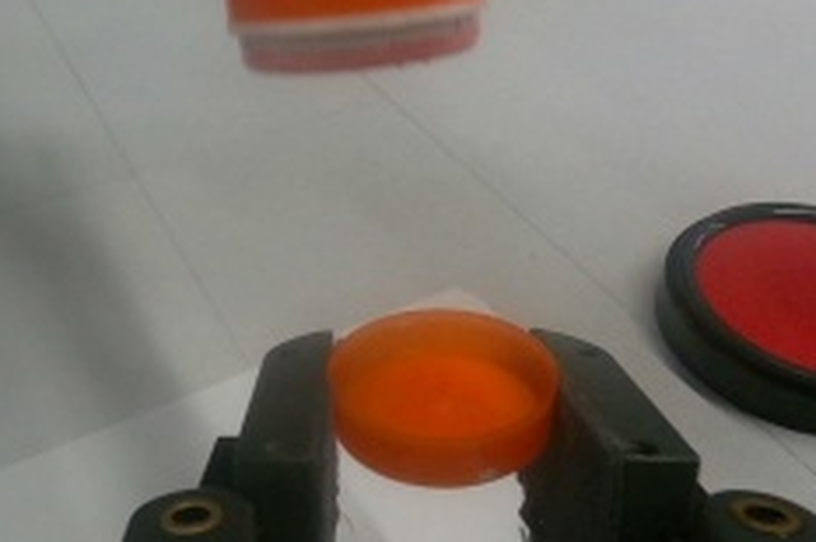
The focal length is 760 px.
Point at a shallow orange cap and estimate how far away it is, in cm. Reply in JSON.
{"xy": [453, 431], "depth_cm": 7.2}
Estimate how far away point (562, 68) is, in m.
0.279
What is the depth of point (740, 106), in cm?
25.8
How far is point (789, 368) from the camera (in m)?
0.161
